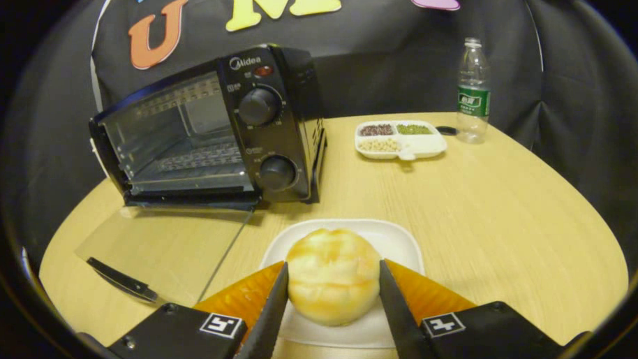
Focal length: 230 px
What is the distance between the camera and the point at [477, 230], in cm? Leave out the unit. 19.4
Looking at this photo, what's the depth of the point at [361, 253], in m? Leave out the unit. 0.134
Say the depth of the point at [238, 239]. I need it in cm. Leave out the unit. 24.8
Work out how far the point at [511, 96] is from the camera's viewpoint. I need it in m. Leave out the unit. 0.487
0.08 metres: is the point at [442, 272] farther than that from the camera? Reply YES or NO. YES
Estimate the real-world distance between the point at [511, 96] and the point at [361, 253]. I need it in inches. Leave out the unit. 31.5
